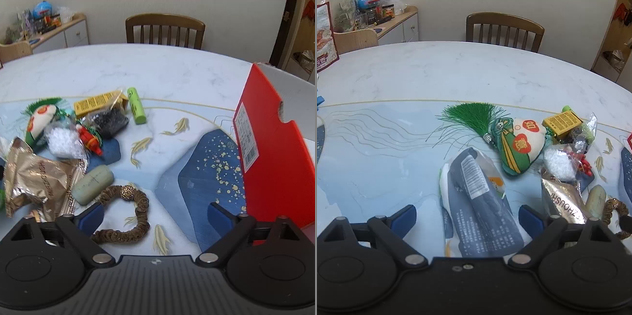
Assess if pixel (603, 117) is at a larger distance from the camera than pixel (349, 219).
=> Yes.
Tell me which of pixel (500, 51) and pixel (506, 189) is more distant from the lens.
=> pixel (500, 51)
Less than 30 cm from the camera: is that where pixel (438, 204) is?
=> Yes.
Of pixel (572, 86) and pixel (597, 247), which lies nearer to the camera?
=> pixel (597, 247)
